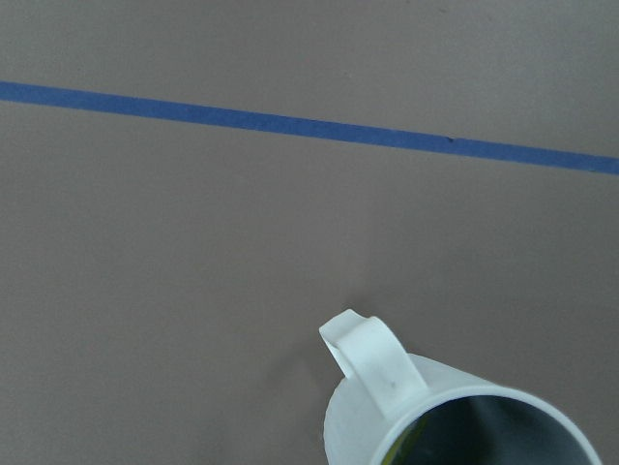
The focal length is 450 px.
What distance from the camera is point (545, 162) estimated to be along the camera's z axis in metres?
0.256

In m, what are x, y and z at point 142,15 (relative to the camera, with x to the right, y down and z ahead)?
(-0.090, -0.119, 0.242)

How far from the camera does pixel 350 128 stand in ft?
0.810

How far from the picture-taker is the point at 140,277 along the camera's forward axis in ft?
0.746

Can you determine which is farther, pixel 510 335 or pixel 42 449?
pixel 510 335

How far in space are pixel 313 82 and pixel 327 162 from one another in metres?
0.045

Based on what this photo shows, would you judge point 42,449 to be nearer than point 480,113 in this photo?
Yes

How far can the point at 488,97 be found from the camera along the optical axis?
25.7 cm

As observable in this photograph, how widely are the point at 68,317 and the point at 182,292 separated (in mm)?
56

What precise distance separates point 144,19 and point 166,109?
0.052 meters

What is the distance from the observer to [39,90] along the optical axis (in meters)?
0.232

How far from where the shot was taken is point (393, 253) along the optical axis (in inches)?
9.51

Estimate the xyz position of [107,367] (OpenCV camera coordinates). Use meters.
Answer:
(-0.099, 0.065, 0.221)

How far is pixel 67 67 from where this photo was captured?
0.235m

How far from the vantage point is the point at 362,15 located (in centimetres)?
25.5

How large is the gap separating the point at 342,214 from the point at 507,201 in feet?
0.306

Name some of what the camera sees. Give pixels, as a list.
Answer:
- handle [372, 358]
